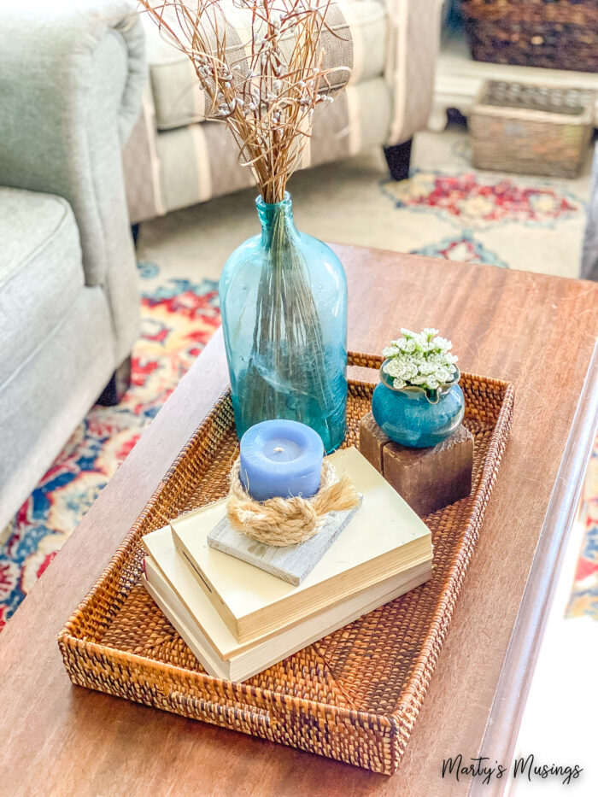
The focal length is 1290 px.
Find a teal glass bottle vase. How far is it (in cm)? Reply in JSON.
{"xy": [286, 327], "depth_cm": 126.9}
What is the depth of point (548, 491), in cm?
130.6
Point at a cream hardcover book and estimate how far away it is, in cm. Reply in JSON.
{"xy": [220, 636], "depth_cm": 111.8}
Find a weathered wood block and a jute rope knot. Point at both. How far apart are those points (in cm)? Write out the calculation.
Weathered wood block: at (284, 555), depth: about 114.2 cm
Jute rope knot: at (288, 510), depth: about 114.9 cm
Gap across the image: about 4.0 cm
Depth gap = 114.9 - 114.2 = 0.7 cm
Straight-line distance = sqrt(gap across the image^2 + depth gap^2) = sqrt(4.0^2 + 0.7^2) = 4.1 cm
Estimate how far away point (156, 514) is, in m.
1.270
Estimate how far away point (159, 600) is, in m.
1.202
